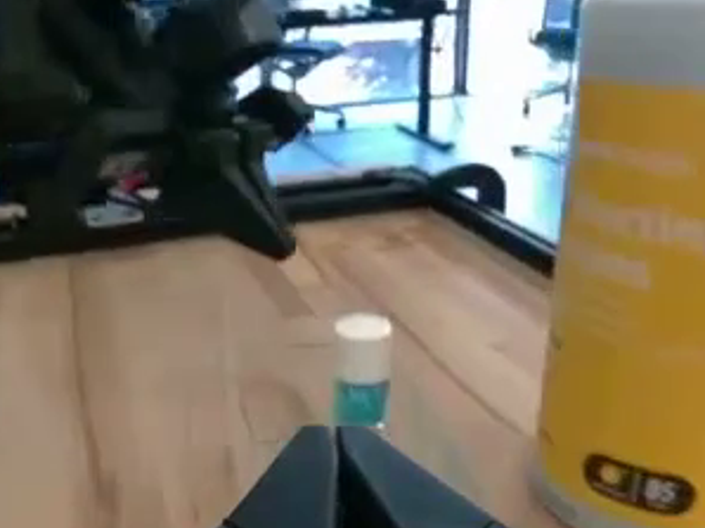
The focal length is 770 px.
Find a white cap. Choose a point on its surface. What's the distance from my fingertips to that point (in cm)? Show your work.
Where the fingertips would meet: at (347, 466), depth: about 10.9 cm
White cap: at (363, 330), depth: about 29.1 cm
Forward = object depth - fingertip depth = 29.1 - 10.9 = 18.2 cm
Right of the fingertips: about 2.4 cm
Down from the fingertips: about -2.0 cm
Distance = sqrt(forward^2 + right^2 + down^2) = sqrt(18.2^2 + 2.4^2 + (-2.0)^2) = 18.5 cm
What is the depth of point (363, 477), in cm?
8.8
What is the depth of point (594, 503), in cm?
31.1
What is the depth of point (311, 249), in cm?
66.2
